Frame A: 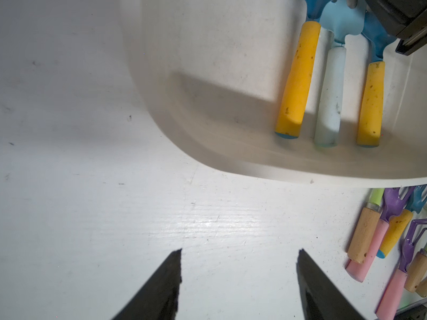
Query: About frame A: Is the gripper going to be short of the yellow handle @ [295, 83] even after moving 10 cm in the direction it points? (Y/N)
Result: Y
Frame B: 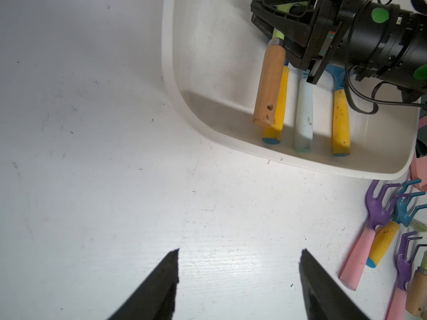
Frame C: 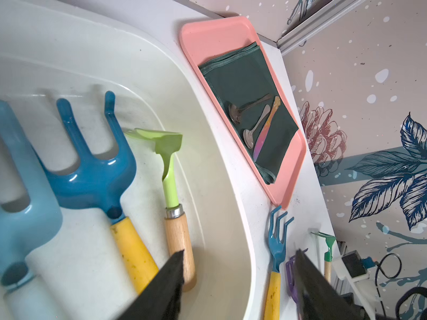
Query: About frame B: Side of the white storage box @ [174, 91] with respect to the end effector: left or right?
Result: Compared with the jaws, the white storage box @ [174, 91] is off to the left.
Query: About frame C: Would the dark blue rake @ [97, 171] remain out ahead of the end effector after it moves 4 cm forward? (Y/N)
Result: Y
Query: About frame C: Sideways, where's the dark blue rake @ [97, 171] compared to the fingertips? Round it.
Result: Seen from the wrist camera, the dark blue rake @ [97, 171] is offset from the fingertips by 13 cm to the left.
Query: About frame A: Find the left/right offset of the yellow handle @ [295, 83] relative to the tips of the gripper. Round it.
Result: The lateral move that lines the hand up with the yellow handle @ [295, 83] is 6 cm to the right.
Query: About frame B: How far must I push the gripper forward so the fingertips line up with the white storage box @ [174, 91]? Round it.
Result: Counting only the direction the gripper points, the white storage box @ [174, 91] is ahead of the jaw tips by 8 cm.
